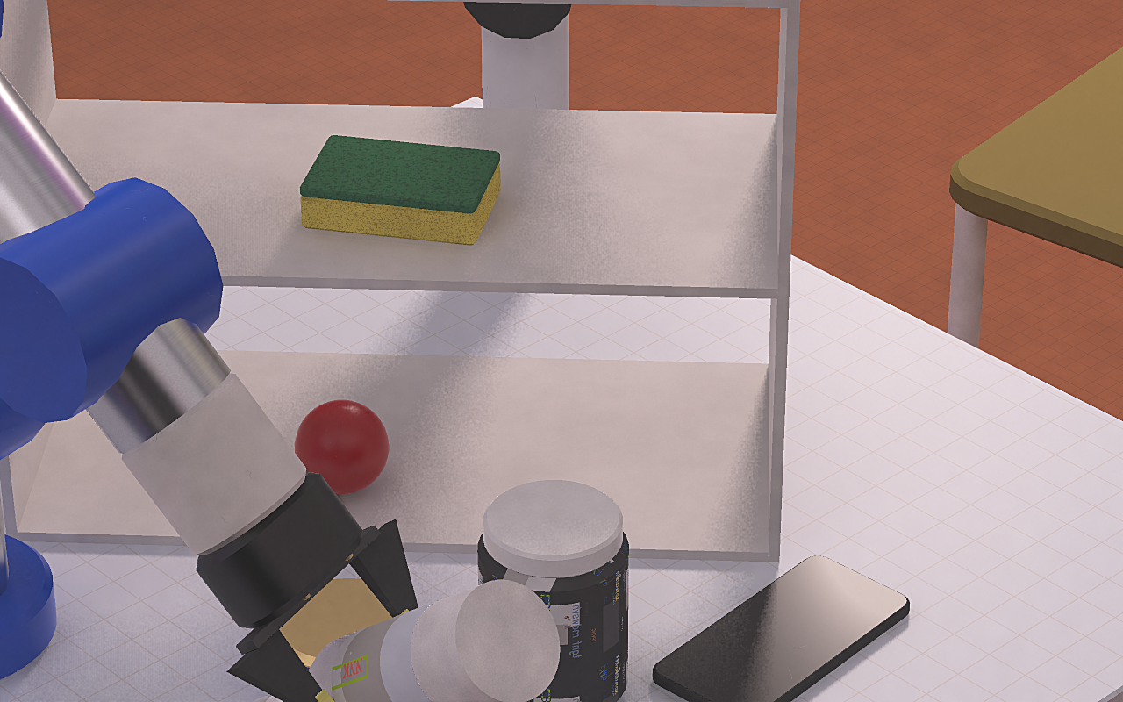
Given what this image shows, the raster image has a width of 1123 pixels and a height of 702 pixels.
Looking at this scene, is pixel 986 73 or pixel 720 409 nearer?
pixel 720 409

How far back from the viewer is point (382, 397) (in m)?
2.102

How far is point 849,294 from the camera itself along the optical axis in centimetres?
222.2

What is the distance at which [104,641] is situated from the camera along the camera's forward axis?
6.224ft

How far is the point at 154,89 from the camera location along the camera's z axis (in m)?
3.951

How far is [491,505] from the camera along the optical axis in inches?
71.21

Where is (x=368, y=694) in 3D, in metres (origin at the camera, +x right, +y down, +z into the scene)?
(-0.095, 0.169, 1.638)

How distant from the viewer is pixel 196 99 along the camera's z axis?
392.7cm

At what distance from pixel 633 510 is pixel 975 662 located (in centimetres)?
23.7

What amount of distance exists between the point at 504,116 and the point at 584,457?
215 millimetres

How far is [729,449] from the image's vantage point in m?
2.050

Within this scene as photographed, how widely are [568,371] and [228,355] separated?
0.220 meters

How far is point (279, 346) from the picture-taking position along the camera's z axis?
2169 mm

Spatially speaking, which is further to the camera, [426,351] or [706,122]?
[426,351]

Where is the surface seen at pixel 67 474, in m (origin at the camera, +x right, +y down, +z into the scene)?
(-0.301, 0.075, 2.030)

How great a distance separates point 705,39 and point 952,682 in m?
2.266

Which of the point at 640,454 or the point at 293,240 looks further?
the point at 640,454
